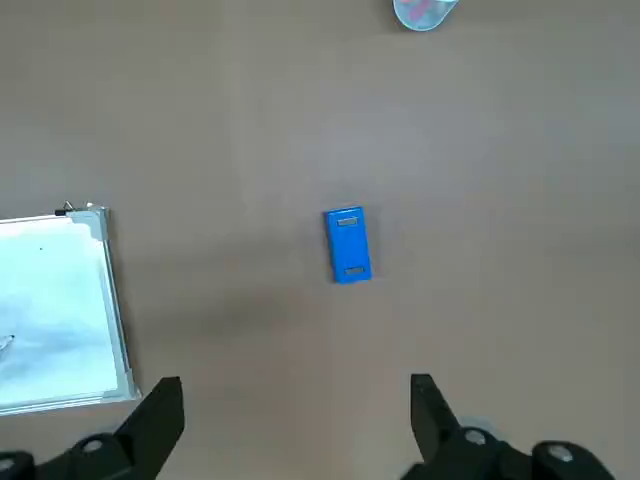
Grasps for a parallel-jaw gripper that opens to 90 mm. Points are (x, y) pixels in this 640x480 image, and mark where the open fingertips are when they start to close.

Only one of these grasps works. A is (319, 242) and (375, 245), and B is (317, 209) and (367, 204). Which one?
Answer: A

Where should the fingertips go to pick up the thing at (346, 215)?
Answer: [[324, 248], [372, 240]]

